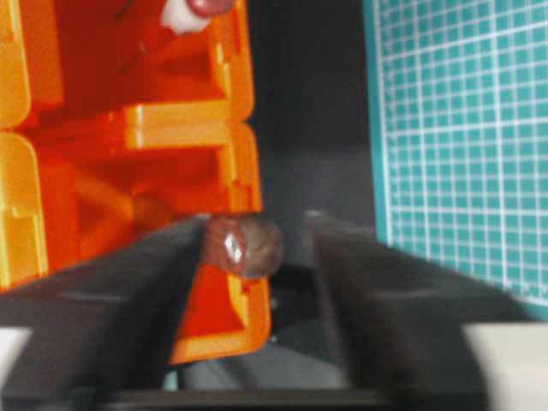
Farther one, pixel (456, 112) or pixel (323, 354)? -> Pixel (323, 354)
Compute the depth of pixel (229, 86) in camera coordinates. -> ~245mm
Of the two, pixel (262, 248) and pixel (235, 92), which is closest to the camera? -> Pixel (262, 248)
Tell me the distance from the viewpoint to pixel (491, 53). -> ~315mm
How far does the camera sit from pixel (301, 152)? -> ~442mm
